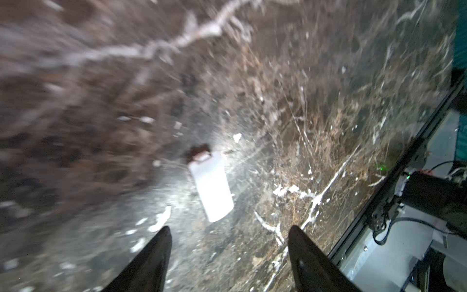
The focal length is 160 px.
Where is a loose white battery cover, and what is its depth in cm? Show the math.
Pixel: (210, 187)
Edge pixels: (197, 191), (227, 180)
Size in pixels = sqrt((227 - 197)^2 + (191 - 180)^2) = 32 px
Physical size ≈ 2.5 cm
Distance = focal length * physical size / size in pixels = 160 * 2.5 / 32 = 12.5 cm
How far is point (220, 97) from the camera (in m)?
0.127
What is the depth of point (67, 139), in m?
0.092
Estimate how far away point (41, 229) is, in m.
0.095
